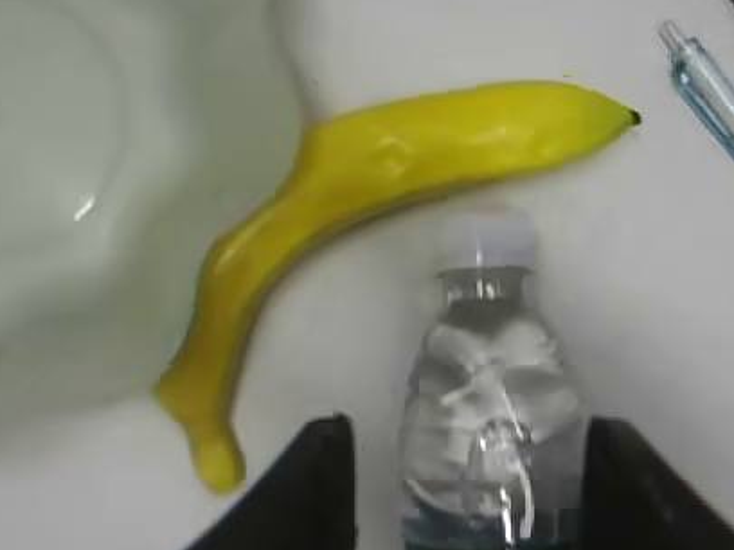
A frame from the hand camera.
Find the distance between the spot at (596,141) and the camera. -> The spot at (596,141) sits about 28.5 cm away.
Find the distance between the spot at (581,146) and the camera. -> The spot at (581,146) sits about 28.3 cm away.
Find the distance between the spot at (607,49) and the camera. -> The spot at (607,49) sits about 30.5 cm away.
